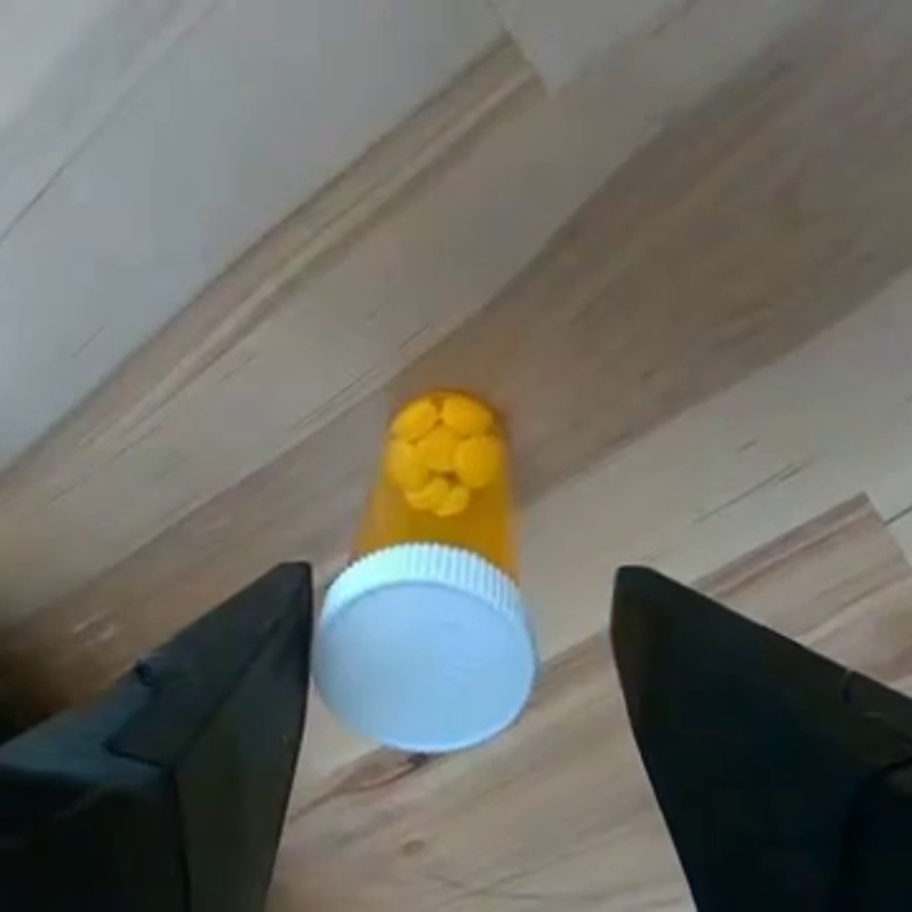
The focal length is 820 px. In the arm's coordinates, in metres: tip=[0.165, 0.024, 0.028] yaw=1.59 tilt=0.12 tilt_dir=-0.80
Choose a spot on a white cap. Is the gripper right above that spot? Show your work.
White cap: at (424, 652)
Where the gripper would land: (478, 606)
Error right in the picture ≈ -0.006 m
Error up in the picture ≈ 0.006 m (measured in the arm's xy plane; from this camera angle, the point appears below the landing spot)
Picture right, in the arm's axes = (cos(yaw), sin(yaw)) = (cos(1.59), sin(1.59)) = (-0.019, 1.000)
Picture up, in the arm's axes = (-sin(yaw), cos(yaw)) = (-1.000, -0.019)
Move = error right × picture right + error up × picture up = -0.006 × (-0.019, 1.000) + 0.006 × (-1.000, -0.019) = (-0.006, -0.006) m
Goal = tip + move = (0.165, 0.024) + (-0.006, -0.006) = (0.159, 0.018) m
Distance to move = √((-0.006)² + (-0.006)²) = 0.008 m
Lined up (within 0.02 m)? 0.008 < 0.02, so yes
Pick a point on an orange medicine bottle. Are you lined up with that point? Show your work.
Orange medicine bottle: at (444, 507)
Where the gripper would land: (478, 606)
Error right in the picture ≈ -0.005 m
Error up in the picture ≈ 0.008 m
Picture right, in the arm's axes = (cos(yaw), sin(yaw)) = (cos(1.59), sin(1.59)) = (-0.019, 1.000)
Picture up, in the arm's axes = (-sin(yaw), cos(yaw)) = (-1.000, -0.019)
Move = error right × picture right + error up × picture up = -0.005 × (-0.019, 1.000) + 0.008 × (-1.000, -0.019) = (-0.008, -0.005) m
Goal = tip + move = (0.165, 0.024) + (-0.008, -0.005) = (0.157, 0.019) m
Distance to move = √((-0.008)² + (-0.005)²) = 0.009 m
Lined up (within 0.02 m)? 0.009 < 0.02, so yes
